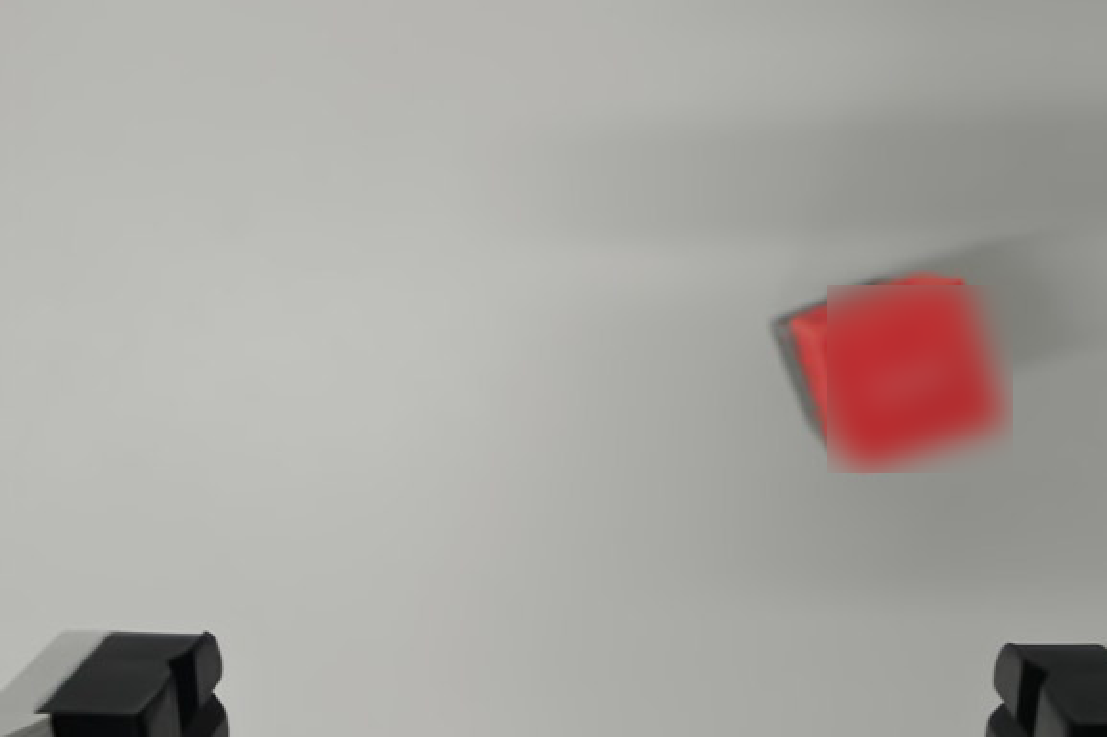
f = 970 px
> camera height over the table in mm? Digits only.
449
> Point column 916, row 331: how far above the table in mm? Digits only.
105
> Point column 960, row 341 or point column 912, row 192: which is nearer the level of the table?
point column 912, row 192
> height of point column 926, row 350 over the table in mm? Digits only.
106
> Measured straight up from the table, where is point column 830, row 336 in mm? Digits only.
105
